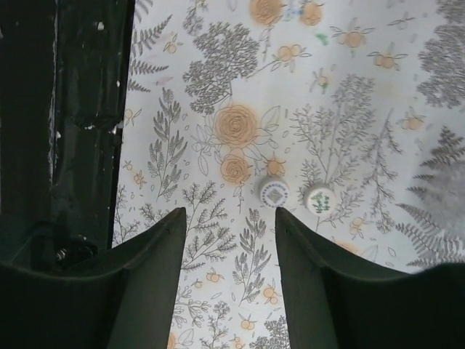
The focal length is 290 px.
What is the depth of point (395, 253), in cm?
28.8
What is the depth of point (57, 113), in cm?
27.9
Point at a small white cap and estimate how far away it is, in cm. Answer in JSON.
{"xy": [320, 200], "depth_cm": 26.9}
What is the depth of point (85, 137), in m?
0.284
